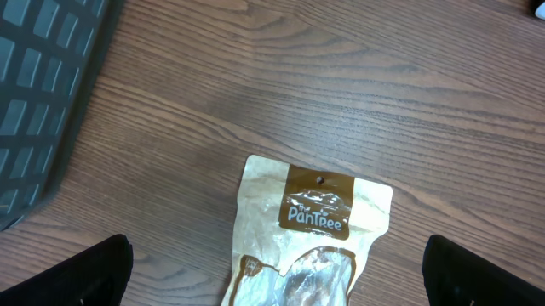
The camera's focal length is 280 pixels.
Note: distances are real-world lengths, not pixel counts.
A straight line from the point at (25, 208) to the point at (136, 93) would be 14 centimeters long.
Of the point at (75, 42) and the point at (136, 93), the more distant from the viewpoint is the point at (136, 93).
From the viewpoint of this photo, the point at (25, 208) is 24 centimeters away.
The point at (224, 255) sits 29 centimeters from the camera.
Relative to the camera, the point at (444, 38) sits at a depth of 29 centimeters.
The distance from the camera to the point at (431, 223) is 29 centimeters.
